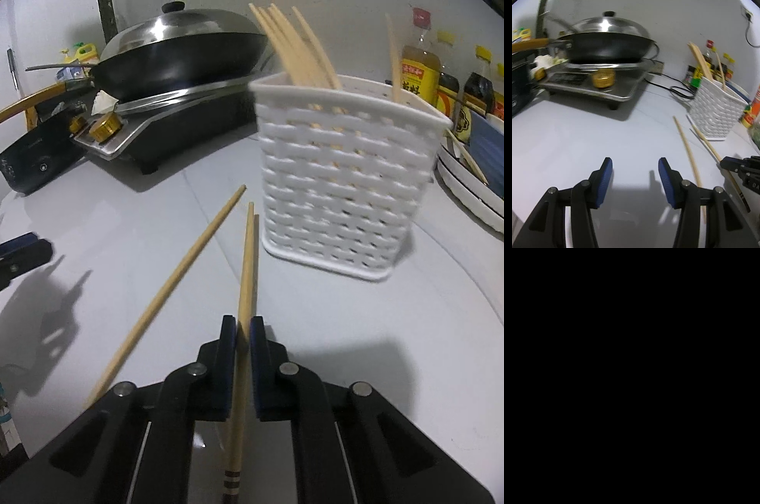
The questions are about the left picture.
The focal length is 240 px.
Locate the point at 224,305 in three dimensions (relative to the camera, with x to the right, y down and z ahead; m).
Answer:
(-0.017, 0.034, 0.149)

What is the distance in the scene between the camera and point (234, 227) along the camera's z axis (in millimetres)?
198

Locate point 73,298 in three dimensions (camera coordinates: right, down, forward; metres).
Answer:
(-0.151, 0.038, 0.158)

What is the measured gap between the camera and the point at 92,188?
0.932 ft

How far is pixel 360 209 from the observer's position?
11.6 centimetres

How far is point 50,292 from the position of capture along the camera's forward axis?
162mm

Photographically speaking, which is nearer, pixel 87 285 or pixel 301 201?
pixel 301 201

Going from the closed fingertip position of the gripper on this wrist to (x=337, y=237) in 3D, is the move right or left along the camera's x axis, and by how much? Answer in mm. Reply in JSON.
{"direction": "right", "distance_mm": 56}

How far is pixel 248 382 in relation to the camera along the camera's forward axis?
11.1 cm

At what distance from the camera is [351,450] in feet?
0.15

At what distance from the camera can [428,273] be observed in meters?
0.15

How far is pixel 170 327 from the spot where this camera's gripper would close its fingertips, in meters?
0.05

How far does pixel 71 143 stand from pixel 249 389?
0.56m

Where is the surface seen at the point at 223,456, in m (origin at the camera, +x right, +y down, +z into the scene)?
(-0.013, 0.104, 0.087)

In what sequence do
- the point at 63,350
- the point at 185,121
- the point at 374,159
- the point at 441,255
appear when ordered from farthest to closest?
the point at 185,121 → the point at 441,255 → the point at 63,350 → the point at 374,159

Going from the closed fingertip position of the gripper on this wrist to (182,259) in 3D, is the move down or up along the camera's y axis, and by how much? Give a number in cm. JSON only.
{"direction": "up", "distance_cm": 3.5}

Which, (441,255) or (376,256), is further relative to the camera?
(441,255)

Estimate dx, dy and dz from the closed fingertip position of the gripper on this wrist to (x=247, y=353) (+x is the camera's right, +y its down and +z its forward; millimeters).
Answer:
(2, 13, -9)

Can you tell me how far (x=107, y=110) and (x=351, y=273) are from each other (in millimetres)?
508

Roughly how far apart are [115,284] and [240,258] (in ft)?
0.33

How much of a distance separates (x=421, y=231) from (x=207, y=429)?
230mm

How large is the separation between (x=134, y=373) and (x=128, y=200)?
197 millimetres

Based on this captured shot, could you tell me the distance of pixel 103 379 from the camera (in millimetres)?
113

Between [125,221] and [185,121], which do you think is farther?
[185,121]

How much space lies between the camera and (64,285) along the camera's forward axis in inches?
6.56

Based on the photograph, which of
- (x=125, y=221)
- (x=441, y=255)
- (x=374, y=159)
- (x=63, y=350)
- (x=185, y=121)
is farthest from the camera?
(x=185, y=121)

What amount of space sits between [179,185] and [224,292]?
15.2cm
